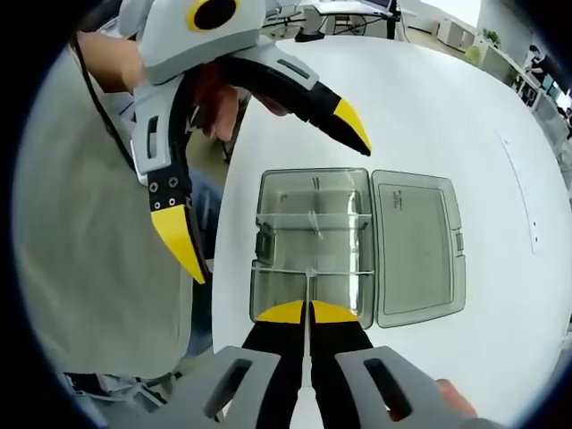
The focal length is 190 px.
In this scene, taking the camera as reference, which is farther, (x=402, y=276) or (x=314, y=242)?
(x=314, y=242)

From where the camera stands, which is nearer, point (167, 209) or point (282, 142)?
point (167, 209)

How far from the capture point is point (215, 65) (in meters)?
0.102

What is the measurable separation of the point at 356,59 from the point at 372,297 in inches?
20.44

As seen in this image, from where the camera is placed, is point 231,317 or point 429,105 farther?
point 429,105

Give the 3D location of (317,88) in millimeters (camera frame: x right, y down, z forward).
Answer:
(12, -94, 113)

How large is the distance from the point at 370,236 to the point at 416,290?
0.086 metres

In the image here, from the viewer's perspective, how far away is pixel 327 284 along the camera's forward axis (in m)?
0.202

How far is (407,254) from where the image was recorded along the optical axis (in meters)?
0.185

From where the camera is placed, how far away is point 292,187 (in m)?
0.232

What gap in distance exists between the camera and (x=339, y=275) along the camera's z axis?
20.4cm

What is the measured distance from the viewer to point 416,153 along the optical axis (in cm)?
23.6

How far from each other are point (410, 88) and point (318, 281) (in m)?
0.419

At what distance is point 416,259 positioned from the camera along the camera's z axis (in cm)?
18.3

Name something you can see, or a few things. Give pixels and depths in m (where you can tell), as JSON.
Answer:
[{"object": "lid", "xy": [417, 246], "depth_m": 0.186}, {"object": "open box", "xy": [313, 246], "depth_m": 0.218}, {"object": "divider", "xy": [308, 288]}]

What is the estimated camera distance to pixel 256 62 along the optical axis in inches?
3.75

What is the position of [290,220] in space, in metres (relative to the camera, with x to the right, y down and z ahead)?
(-0.010, 0.003, 0.195)

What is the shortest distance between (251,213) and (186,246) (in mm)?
157
